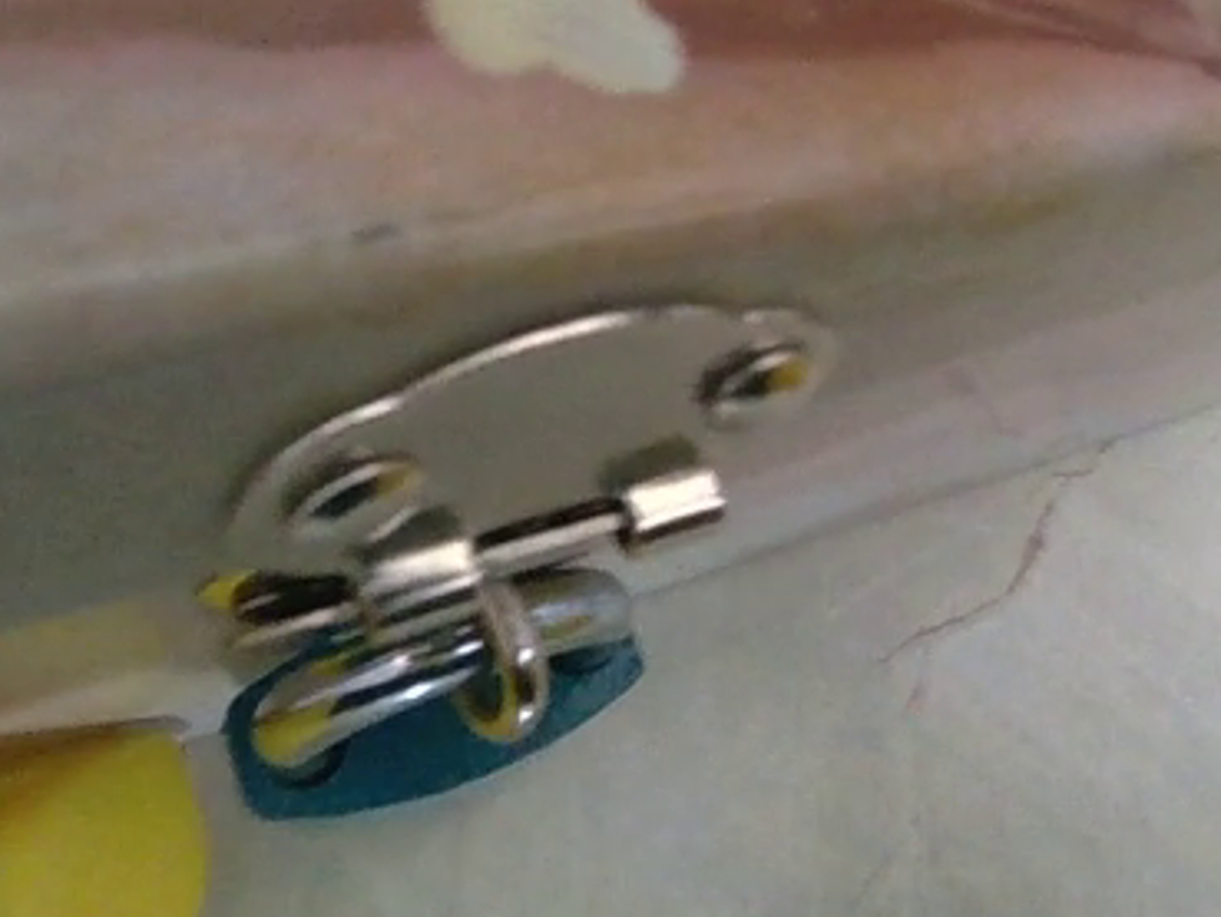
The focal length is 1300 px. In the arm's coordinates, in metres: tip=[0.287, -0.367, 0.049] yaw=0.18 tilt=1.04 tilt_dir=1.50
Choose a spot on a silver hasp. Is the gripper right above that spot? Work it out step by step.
Silver hasp: at (521, 471)
Where the gripper would land: (667, 853)
Error right in the picture: about -0.028 m
Error up in the picture: about 0.009 m
Picture right, in the arm's axes = (cos(yaw), sin(yaw)) = (cos(0.18), sin(0.18)) = (0.984, 0.179)
Picture up, in the arm's axes = (-sin(yaw), cos(yaw)) = (-0.179, 0.984)
Move = error right * picture right + error up * picture up = -0.028 * (0.984, 0.179) + 0.009 * (-0.179, 0.984) = (-0.029, 0.004) m
Target = tip + move = (0.287, -0.367) + (-0.029, 0.004) = (0.258, -0.363) m
Distance to move = sqrt((-0.029)^2 + 0.004^2) = 0.029 m
Lined up (within 0.02 m)? 0.029 >= 0.02, so no
